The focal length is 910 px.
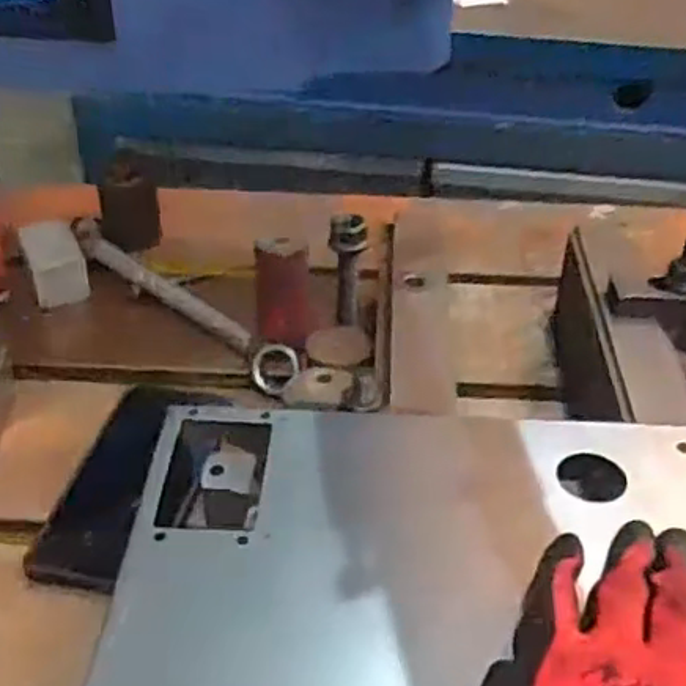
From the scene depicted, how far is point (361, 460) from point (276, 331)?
9.94 inches

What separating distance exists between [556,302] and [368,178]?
0.65m

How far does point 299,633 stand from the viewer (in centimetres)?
35.4

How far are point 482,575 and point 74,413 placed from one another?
398 millimetres

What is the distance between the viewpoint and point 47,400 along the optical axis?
2.221 feet

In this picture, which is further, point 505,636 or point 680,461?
point 680,461

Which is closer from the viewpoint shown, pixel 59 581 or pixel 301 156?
pixel 59 581

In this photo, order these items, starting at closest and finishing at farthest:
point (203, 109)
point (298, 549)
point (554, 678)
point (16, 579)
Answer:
point (554, 678) < point (298, 549) < point (16, 579) < point (203, 109)

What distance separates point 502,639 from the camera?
0.35 metres

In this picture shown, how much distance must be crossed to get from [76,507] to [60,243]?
0.926 feet

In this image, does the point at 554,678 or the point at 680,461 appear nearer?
the point at 554,678

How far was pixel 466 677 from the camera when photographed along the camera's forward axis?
1.102 ft

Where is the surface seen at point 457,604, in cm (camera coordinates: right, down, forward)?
(4.6, 10.5, 36.5)

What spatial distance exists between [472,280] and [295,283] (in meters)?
0.22

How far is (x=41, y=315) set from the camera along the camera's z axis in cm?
75.6

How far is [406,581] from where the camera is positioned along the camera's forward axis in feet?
1.22

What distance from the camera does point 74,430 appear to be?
66.5cm

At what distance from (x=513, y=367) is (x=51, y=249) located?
0.38 metres

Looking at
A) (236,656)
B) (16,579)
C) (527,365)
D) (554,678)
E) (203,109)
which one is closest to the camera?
(554,678)

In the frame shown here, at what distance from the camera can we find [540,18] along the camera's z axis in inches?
48.60

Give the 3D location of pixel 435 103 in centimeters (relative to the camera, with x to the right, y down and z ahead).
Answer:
(12.9, -33.6, 127.2)

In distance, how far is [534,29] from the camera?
4.010 feet

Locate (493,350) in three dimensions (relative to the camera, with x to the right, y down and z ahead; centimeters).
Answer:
(11.6, 0.5, 70.0)
